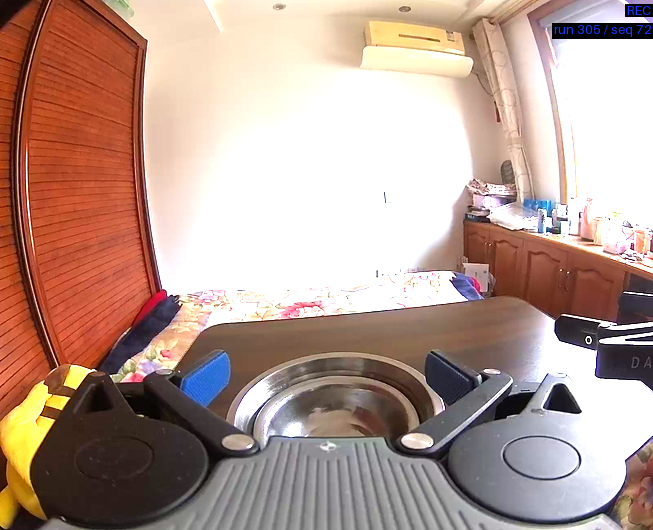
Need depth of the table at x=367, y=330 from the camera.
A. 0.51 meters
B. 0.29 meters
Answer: A. 0.51 meters
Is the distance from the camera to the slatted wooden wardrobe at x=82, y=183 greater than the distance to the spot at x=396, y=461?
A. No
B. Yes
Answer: B. Yes
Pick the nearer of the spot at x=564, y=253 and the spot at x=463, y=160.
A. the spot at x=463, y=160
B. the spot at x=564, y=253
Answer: B. the spot at x=564, y=253
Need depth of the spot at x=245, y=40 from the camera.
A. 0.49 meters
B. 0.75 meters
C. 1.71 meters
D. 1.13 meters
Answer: C. 1.71 meters
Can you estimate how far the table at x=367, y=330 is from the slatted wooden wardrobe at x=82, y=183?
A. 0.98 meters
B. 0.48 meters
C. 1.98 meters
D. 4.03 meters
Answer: A. 0.98 meters
